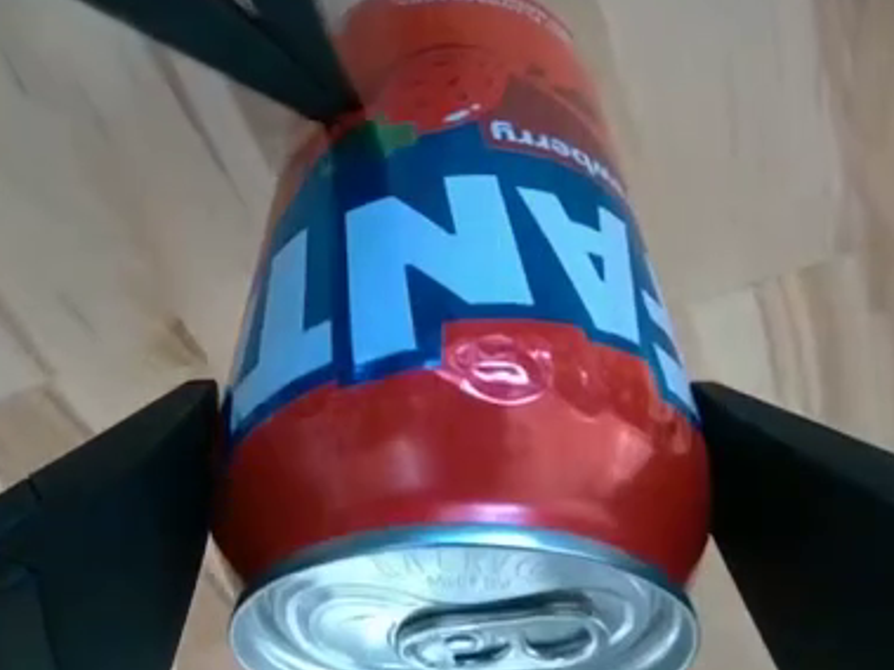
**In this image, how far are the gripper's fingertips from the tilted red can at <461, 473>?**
Roughly 34 millimeters.

